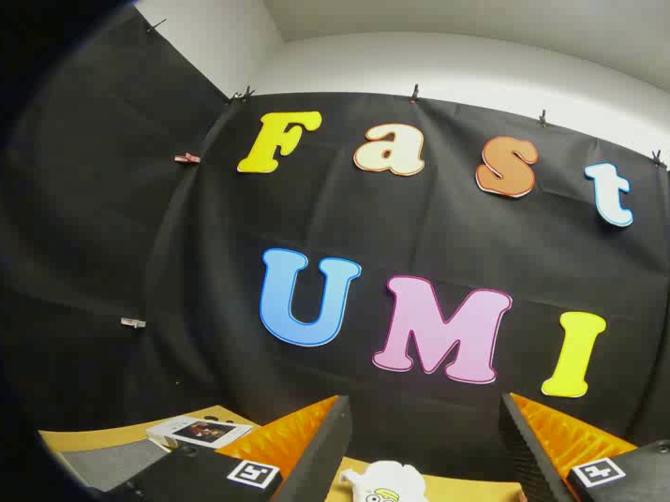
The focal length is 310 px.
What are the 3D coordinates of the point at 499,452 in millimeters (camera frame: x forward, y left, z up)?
(610, -424, -680)

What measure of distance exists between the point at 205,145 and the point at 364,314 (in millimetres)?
1191

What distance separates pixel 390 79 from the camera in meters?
1.251

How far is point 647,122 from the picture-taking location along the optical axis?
772 millimetres

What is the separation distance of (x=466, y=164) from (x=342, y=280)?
59.3 cm

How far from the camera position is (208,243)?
3.631 ft

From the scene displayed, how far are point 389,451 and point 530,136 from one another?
4.347ft

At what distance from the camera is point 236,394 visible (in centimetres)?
90.5

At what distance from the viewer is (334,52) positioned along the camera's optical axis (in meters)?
1.510

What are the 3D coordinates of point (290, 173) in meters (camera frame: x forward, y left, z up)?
(1.112, 0.177, 0.324)

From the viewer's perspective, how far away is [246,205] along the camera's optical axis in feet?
3.681

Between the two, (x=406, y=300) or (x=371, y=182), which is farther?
(x=371, y=182)

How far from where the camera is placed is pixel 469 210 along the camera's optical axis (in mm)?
865

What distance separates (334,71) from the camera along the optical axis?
1410 millimetres

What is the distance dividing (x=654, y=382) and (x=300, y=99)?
192.7 centimetres

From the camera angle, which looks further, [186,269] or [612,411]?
[186,269]

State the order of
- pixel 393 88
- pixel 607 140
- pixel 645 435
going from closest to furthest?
pixel 645 435
pixel 607 140
pixel 393 88
